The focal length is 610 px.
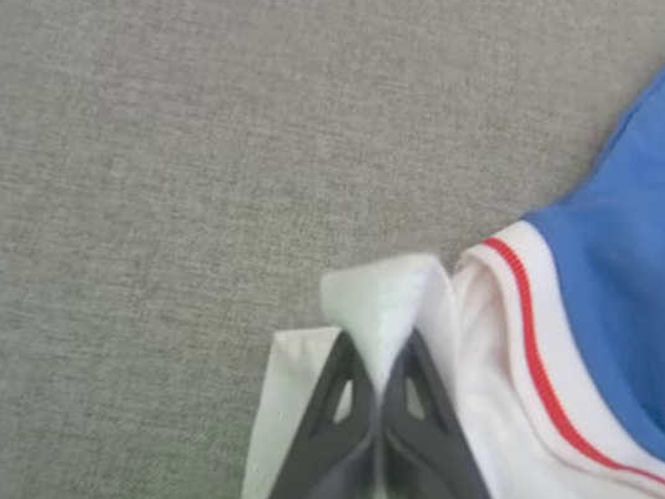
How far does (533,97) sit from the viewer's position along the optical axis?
183mm

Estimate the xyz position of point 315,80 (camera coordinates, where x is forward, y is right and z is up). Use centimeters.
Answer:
(17.3, -0.5, 4.7)

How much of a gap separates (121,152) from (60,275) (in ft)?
0.12

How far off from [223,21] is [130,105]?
0.04 meters

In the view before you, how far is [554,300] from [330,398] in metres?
0.07

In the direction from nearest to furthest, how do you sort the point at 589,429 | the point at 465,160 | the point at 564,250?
1. the point at 589,429
2. the point at 564,250
3. the point at 465,160

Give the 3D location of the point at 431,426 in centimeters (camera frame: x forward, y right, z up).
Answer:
(7.6, 1.3, -2.3)

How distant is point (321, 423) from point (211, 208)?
0.08m

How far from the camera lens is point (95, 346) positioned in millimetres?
130

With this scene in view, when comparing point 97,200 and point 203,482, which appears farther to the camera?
point 97,200

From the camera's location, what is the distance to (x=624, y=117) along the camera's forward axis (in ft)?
0.58

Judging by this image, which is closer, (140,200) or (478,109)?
(140,200)

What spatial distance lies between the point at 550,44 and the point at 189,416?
15.8cm

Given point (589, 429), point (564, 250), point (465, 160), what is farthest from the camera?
point (465, 160)

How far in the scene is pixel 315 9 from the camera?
188 millimetres

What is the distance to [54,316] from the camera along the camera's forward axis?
0.13 m

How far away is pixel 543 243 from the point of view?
0.466 feet

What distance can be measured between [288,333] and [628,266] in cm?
8.2

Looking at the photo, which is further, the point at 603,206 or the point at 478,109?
the point at 478,109

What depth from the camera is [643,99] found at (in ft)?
0.60

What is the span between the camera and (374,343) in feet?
0.28

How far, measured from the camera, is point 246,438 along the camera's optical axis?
0.12m

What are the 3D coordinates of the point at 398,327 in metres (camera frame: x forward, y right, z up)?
(0.086, 0.009, -0.011)
